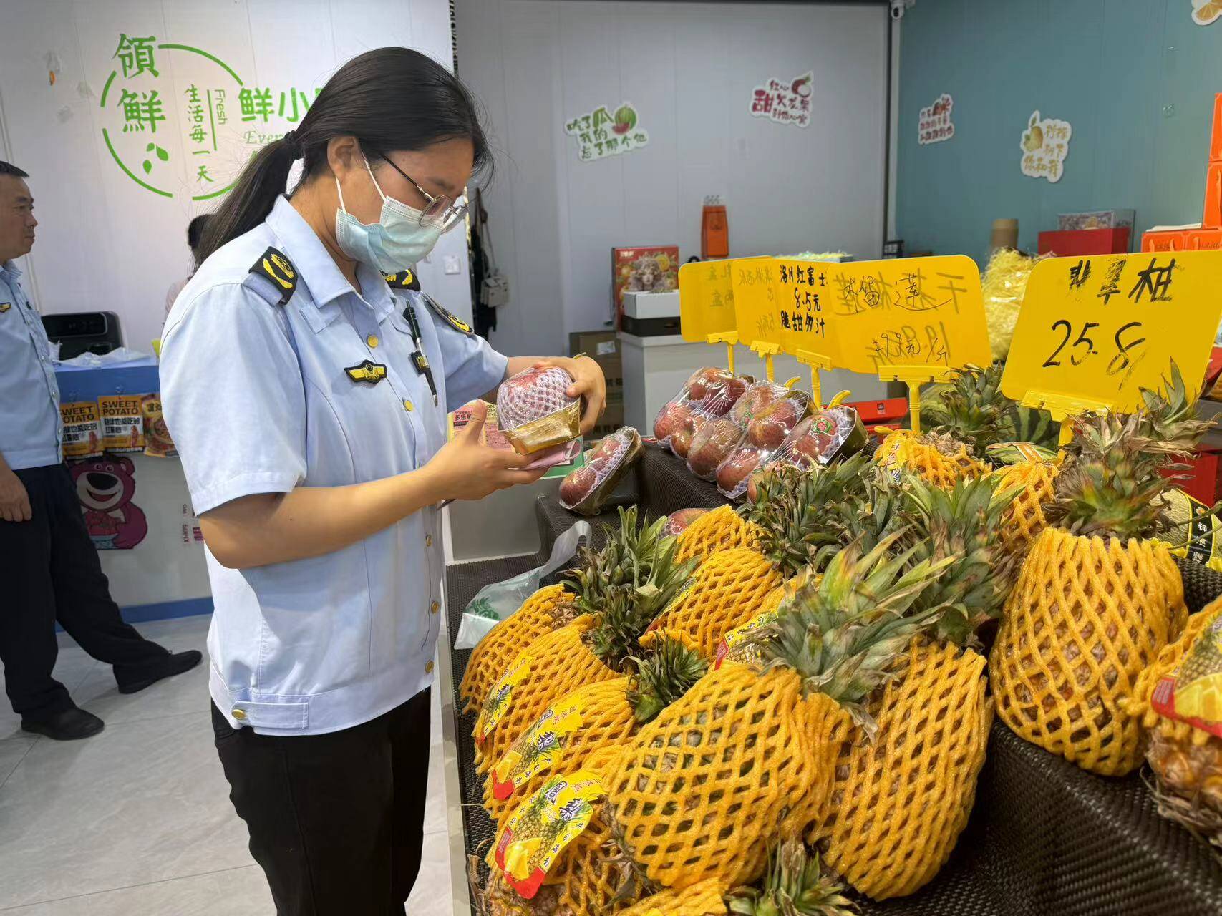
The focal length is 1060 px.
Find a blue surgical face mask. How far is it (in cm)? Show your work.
Pixel: (384, 233)
Edge pixels: (335, 220), (432, 248)
Size in the image = √((432 - 335)² + (248 - 220)²) = 101 px
Physical size ≈ 10.8 cm
Depth = focal length · physical size / size in the image = 1060 · 10.8 / 101 = 113.3 cm
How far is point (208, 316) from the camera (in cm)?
99.4
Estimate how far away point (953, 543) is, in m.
0.922
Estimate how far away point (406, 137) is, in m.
1.091
